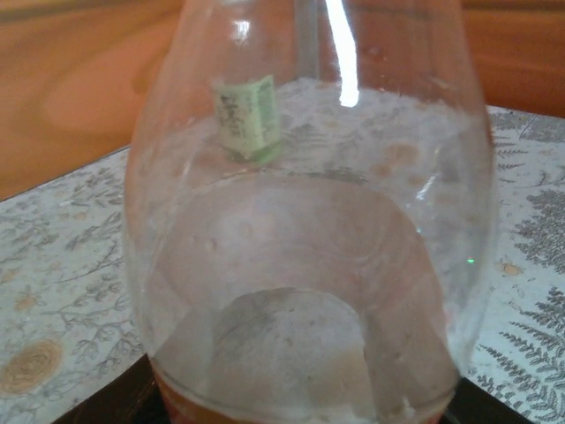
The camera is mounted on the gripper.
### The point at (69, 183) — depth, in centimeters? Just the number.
43.1

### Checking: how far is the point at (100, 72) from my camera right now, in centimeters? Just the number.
48.4

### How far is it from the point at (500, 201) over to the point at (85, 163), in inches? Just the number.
20.4

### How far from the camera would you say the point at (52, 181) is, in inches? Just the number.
17.3

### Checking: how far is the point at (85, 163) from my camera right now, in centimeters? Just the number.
48.4

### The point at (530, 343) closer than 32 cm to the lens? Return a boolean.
True

